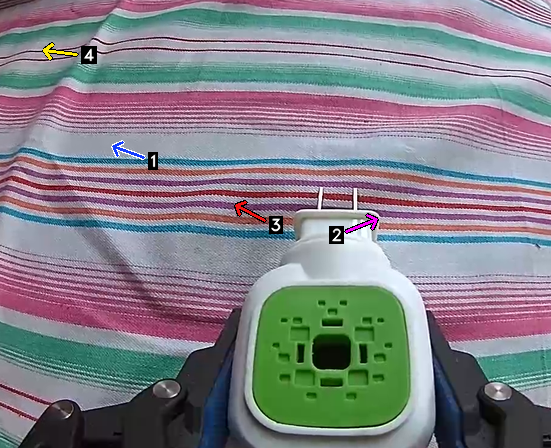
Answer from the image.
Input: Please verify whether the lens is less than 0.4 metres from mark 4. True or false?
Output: true
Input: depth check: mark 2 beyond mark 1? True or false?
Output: false
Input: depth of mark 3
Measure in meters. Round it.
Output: Mark 3 lies at roughly 0.14 metres from the camera.
